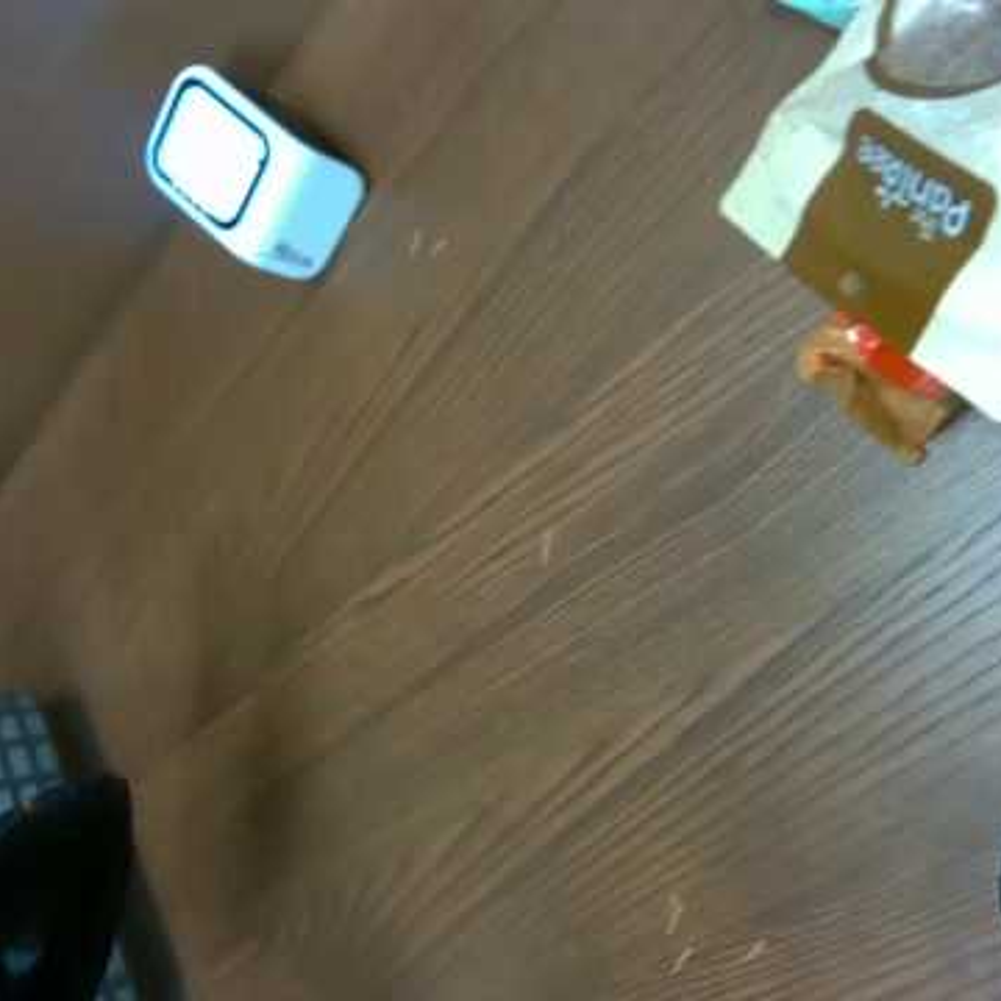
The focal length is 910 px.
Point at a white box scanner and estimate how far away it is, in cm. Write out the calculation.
Position in the image: (265, 190)
Edges: (159, 116), (338, 243)
Span in pixels = √((338 − 159)² + (243 − 116)²) = 219 px
Actual span ≈ 14.2 cm
Distance from the camera = focal length × actual span ÷ span in pixels = 910 × 14.2 ÷ 219 = 59.0 cm
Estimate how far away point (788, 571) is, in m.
0.434
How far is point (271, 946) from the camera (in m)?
0.673
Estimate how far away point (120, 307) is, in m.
0.812
